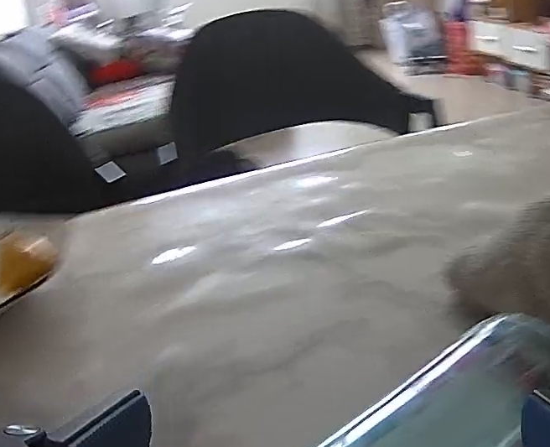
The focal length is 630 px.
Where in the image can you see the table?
(297, 254)

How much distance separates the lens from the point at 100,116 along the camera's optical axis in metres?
2.453

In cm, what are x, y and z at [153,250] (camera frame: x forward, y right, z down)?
(44.5, -8.7, 1.9)

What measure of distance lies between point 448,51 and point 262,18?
3105 mm

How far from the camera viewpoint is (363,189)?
0.494 m

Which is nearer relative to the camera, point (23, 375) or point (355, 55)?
point (23, 375)

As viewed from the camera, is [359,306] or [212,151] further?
[212,151]

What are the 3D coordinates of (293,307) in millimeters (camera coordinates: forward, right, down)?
(360, 10, 48)

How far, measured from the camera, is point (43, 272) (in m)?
0.394

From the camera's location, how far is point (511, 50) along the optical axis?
3195 mm

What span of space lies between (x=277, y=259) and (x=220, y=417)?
150 millimetres

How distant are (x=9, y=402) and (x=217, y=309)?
0.432ft

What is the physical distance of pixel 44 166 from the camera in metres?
1.060

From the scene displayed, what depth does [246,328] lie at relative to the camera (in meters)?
0.343

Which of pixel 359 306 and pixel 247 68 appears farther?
pixel 247 68

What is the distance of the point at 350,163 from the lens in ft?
1.792

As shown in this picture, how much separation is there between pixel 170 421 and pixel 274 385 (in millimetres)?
54

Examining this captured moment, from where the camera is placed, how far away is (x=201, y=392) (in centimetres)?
29.9
